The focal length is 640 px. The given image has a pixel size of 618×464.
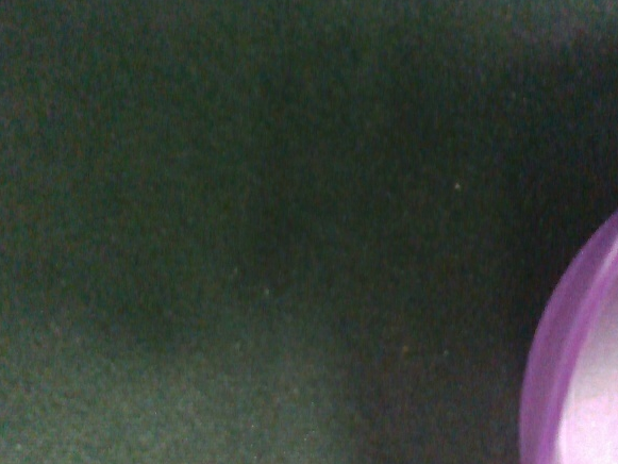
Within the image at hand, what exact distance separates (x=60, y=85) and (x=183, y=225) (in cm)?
3.3

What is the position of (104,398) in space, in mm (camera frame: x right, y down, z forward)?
(-36, 30, 116)

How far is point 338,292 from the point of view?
0.11 meters

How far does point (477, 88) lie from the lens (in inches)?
4.50

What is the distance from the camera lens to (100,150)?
11.7cm

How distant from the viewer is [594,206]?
113mm

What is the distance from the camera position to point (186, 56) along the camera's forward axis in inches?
4.61

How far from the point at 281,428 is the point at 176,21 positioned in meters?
0.07

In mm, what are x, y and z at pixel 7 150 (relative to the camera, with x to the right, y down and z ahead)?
(-54, -15, 118)

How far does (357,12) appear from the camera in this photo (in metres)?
0.12

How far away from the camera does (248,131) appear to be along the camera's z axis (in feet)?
0.38

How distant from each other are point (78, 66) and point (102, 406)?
6.1 cm

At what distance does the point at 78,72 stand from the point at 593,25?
9.1 centimetres

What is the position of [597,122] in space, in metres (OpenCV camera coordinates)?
(0.050, -0.019, 0.113)

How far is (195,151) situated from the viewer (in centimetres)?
11.6

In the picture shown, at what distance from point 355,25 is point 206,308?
0.187 feet

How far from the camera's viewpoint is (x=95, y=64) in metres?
0.12

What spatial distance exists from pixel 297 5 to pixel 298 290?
51mm
